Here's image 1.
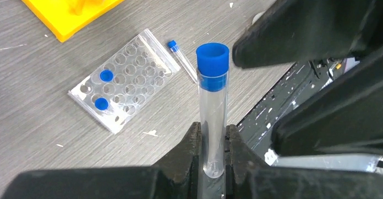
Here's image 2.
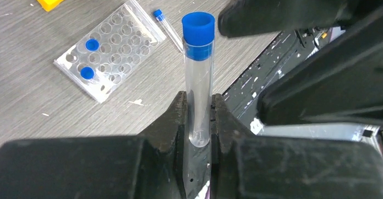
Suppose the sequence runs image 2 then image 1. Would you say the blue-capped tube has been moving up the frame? no
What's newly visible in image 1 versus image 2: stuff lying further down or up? up
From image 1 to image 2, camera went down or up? down
